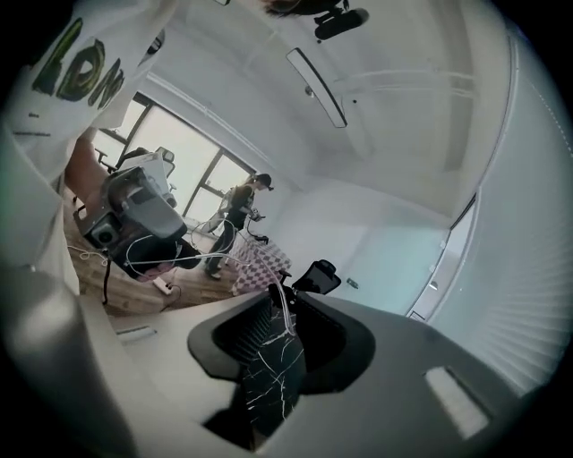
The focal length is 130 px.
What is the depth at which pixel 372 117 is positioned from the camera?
1.86 metres

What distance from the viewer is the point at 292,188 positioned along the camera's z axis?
152.01 inches

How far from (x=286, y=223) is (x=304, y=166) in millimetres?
1694

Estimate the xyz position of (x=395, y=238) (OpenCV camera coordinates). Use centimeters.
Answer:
(169.2, 17.6, 175.7)

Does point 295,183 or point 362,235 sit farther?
point 295,183

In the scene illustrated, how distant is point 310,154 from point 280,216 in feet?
6.43

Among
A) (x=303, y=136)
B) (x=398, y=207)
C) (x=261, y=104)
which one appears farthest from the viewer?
(x=303, y=136)

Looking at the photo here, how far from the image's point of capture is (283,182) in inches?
144.94

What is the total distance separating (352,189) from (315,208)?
0.92 metres

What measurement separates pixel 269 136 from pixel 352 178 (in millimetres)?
2128

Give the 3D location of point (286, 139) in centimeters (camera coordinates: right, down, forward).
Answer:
(3.1, -220.2, 303.8)

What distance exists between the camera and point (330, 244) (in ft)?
7.97

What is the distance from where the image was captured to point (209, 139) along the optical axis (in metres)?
2.52

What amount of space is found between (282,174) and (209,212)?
6.863 feet

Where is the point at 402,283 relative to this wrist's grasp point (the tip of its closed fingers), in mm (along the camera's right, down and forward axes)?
(1619, 724, 1342)

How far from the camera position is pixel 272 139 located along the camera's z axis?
2.86 m

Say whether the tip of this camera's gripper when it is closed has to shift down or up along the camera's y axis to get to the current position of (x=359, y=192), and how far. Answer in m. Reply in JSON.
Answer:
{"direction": "up", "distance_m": 0.751}

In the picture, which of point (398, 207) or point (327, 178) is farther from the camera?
point (327, 178)

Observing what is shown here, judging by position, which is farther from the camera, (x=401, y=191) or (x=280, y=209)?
(x=280, y=209)

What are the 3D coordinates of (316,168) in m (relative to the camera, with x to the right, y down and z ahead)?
(0.890, -1.695, 3.690)

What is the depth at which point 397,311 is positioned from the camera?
52.34 inches

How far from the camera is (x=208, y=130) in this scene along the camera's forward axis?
2.30m

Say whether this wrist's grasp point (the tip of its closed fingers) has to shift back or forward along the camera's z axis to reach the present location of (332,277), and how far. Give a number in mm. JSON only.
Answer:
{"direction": "forward", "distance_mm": 1657}

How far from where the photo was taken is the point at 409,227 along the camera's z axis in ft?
5.46

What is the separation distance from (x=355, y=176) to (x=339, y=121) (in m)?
1.34

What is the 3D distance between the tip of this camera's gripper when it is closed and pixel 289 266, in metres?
2.08

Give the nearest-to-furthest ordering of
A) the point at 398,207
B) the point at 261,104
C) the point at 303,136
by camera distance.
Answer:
the point at 398,207, the point at 261,104, the point at 303,136
